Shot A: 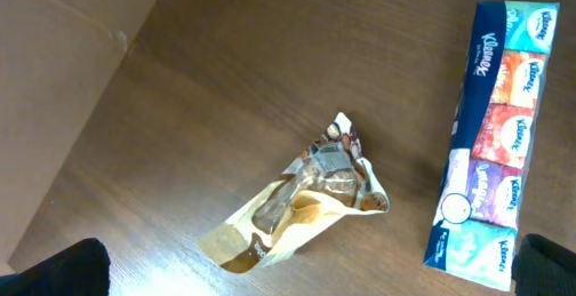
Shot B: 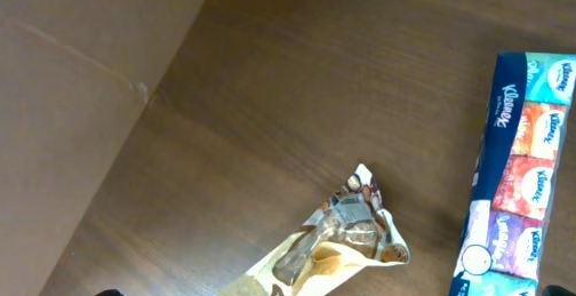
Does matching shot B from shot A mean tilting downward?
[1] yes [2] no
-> 2
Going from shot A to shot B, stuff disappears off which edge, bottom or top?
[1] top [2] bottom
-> 2
